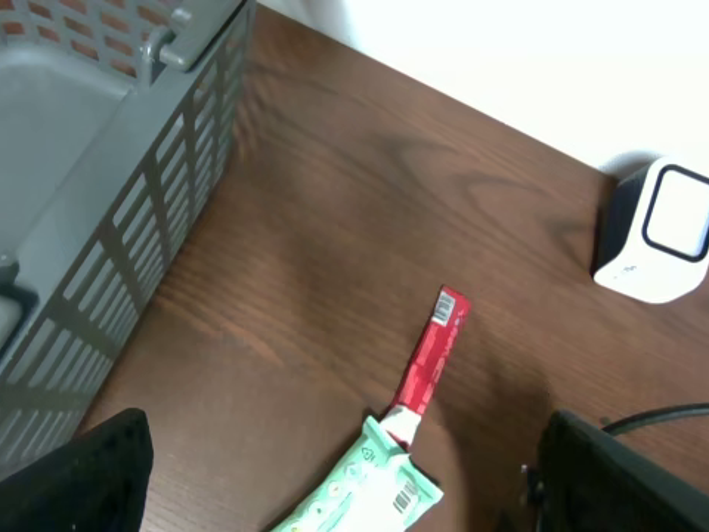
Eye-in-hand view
The depth of the spot at pixel (666, 110) is 18.5 in.
Comparing the spot at pixel (46, 512) with the spot at pixel (471, 237), the nearer to the camera is the spot at pixel (46, 512).
Measured in 3D, the distance from the spot at pixel (269, 290) to the spot at pixel (471, 237) is 8.4 in.
In terms of distance to the camera, between the spot at pixel (367, 167) and the spot at pixel (269, 290) the larger belongs to the spot at pixel (367, 167).
The spot at pixel (67, 79) lies at roughly 16.9 in from the camera.
The z-distance from the camera to the spot at pixel (3, 79) is 16.3 in.
